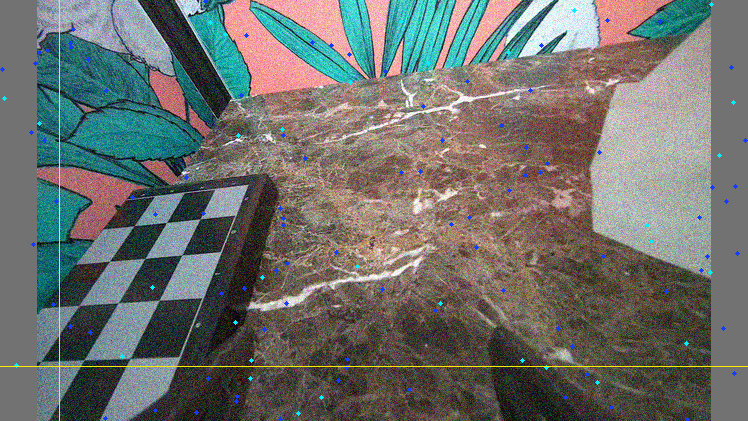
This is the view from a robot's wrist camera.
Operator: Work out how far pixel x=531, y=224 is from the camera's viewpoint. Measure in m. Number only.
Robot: 0.183
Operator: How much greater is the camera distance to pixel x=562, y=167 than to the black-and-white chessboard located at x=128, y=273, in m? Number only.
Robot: 0.037
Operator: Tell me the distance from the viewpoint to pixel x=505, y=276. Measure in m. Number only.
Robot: 0.162
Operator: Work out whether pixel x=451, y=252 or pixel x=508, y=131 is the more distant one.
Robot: pixel x=508, y=131
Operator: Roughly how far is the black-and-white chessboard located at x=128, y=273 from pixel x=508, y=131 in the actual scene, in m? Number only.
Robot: 0.354
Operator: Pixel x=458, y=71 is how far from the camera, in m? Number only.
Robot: 0.336
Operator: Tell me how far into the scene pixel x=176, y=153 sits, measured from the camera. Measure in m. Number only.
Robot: 0.341
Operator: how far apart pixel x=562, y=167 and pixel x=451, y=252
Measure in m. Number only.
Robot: 0.132
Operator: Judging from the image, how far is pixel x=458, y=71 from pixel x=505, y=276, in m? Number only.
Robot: 0.284
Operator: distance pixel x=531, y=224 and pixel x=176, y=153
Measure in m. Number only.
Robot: 0.442
